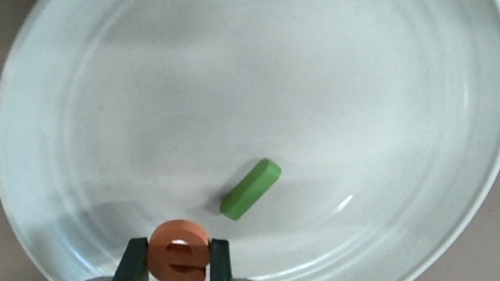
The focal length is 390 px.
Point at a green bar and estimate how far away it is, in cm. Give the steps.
Location: (251, 189)
Edge pixels: (225, 214), (276, 163)
Span in the image = sqrt((276 - 225)**2 + (214 - 163)**2) = 72 px
Real span ~ 3.2 cm
Depth = focal length * real span / span in the image = 390 * 3.2 / 72 = 17.3 cm
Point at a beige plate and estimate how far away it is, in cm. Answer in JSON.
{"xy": [365, 27], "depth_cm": 15.1}
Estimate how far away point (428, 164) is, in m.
0.18
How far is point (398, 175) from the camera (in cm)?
18.0
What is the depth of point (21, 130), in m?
0.13
